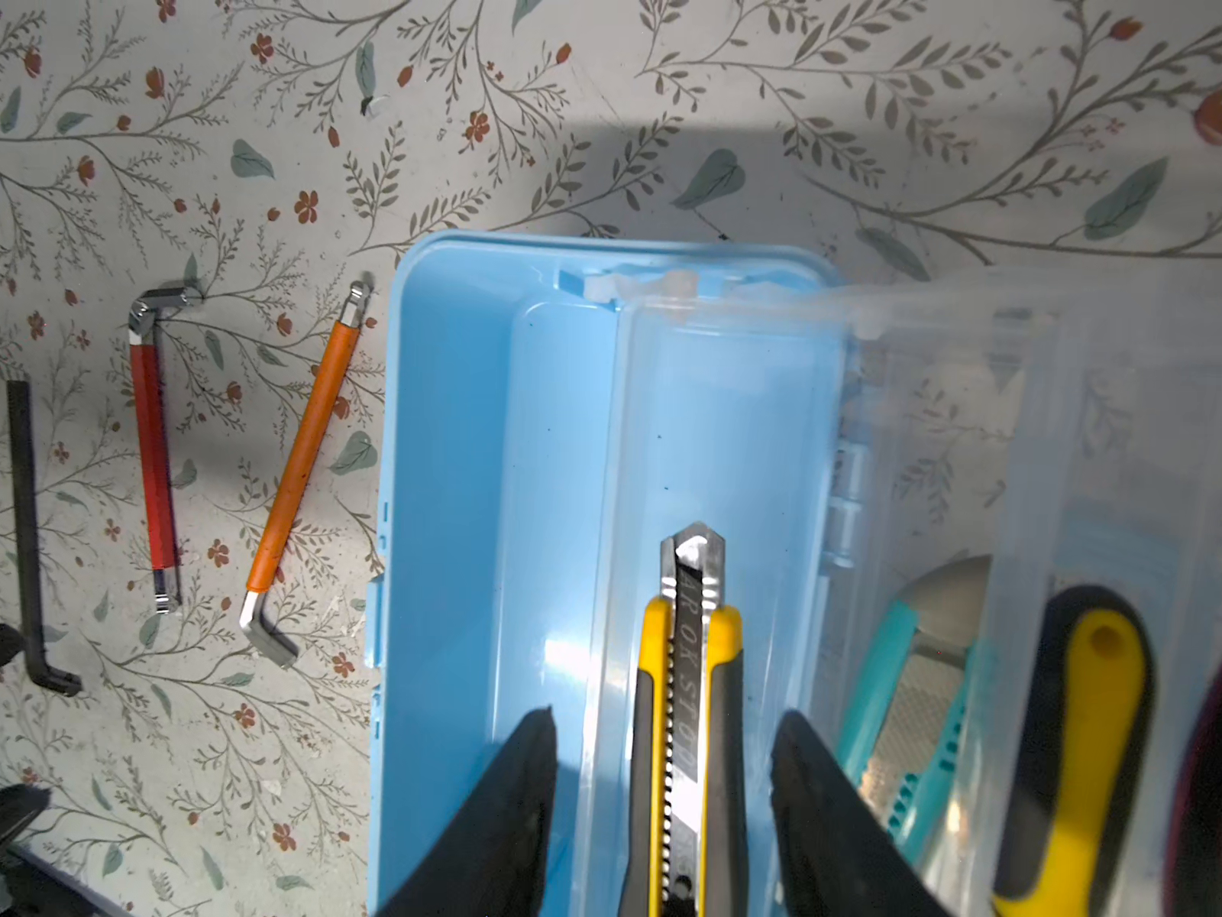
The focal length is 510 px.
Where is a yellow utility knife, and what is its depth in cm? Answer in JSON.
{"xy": [688, 807], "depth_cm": 14.8}
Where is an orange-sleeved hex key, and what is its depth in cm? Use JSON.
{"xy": [266, 638], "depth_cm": 30.4}
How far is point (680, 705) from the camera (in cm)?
14.7
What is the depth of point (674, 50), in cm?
21.7
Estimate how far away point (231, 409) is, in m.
0.300
